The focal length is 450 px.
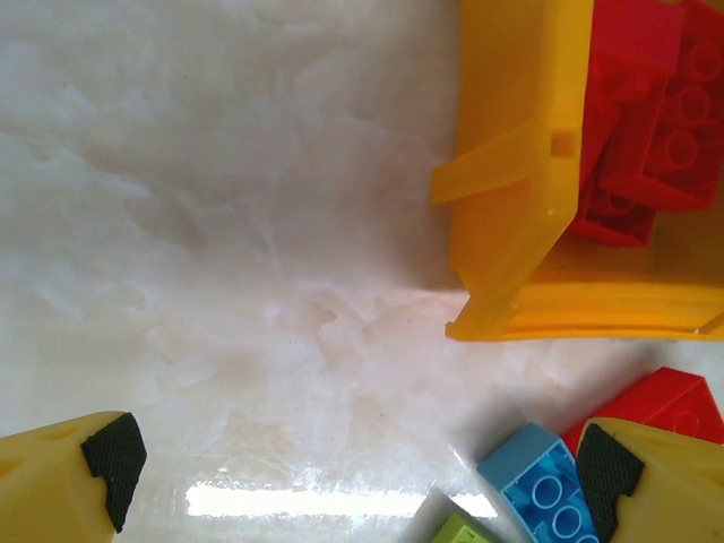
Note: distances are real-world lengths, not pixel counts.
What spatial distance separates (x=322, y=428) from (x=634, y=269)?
0.15 meters

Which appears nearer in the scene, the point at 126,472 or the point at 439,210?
the point at 126,472

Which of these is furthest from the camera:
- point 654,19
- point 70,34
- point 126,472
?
point 70,34

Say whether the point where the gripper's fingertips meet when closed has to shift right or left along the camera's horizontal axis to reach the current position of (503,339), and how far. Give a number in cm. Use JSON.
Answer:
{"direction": "right", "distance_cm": 5.0}

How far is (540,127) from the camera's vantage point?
104 mm

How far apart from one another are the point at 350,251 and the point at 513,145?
77 millimetres

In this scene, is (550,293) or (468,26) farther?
(468,26)

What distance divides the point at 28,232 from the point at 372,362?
130mm

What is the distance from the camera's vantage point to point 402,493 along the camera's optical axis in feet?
0.59

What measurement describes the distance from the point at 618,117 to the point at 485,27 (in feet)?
0.18

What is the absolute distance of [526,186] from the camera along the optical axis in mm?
109

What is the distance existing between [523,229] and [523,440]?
0.362ft

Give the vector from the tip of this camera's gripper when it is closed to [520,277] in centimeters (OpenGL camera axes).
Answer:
(4.5, 3.4, -3.0)

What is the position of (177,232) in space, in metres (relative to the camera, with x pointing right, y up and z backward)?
(-0.064, 0.015, -0.159)

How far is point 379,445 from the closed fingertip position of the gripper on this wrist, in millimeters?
91

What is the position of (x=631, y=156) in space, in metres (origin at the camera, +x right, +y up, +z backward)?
(0.092, 0.040, -0.147)

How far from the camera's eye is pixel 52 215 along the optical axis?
15.1 centimetres

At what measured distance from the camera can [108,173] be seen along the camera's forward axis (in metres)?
0.15

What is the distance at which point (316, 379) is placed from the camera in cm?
17.2

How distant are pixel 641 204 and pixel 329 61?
131mm

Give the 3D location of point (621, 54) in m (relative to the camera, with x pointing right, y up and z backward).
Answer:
(0.074, 0.061, -0.121)

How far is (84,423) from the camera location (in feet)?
0.27

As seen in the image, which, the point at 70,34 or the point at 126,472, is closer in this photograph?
the point at 126,472

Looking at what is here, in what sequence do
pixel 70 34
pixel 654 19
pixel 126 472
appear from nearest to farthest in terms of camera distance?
pixel 126 472
pixel 654 19
pixel 70 34

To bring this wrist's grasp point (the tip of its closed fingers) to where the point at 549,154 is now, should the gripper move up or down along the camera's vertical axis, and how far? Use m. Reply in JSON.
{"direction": "up", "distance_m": 0.063}

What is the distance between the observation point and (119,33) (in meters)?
0.15

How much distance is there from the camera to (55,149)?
0.493 ft
